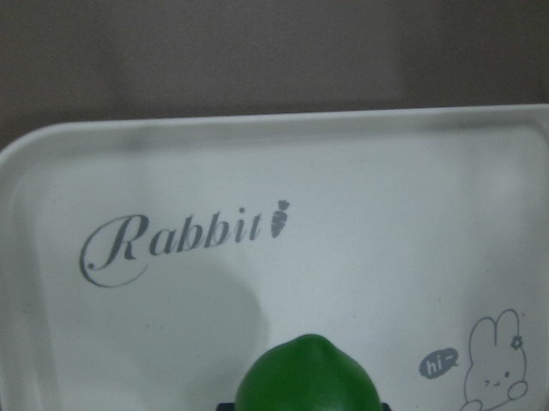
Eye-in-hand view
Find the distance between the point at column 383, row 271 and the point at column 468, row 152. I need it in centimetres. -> 8.3 centimetres
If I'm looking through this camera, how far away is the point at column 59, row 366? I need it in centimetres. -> 15.1 centimetres
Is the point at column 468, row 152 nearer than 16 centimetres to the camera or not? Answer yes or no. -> no
